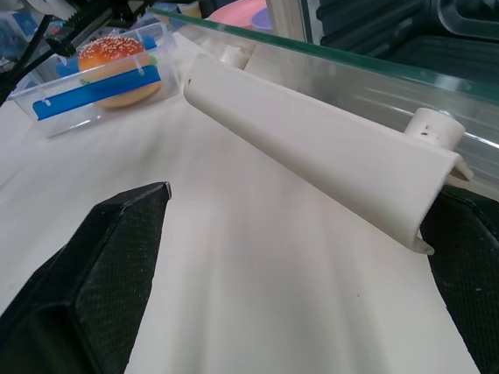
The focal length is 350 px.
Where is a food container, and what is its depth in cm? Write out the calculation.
Location: (63, 104)
Edge pixels: (23, 110), (171, 56)
Apparent size = √((171 − 23)² + (110 − 56)²) = 158 px
Actual size ≈ 17.8 cm
Depth = focal length × actual size ÷ apparent size = 350 × 17.8 ÷ 158 = 39.4 cm
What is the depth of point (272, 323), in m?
0.189
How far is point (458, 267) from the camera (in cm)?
7.5
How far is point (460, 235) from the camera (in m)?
0.075
